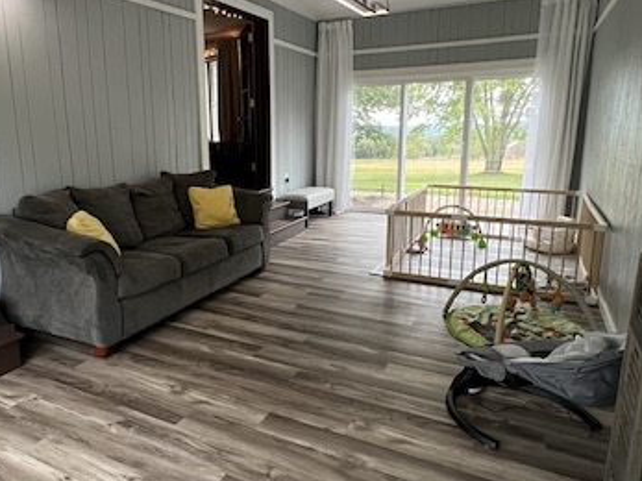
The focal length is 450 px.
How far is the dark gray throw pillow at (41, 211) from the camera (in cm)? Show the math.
Opposite edges: (21, 197), (74, 212)
Actual span ≈ 35.5 cm
Span in the image = √((74 − 21)² + (212 − 197)²) = 55 px
Distance = focal length × actual span / span in the image = 450 × 35.5 / 55 = 290.5 cm
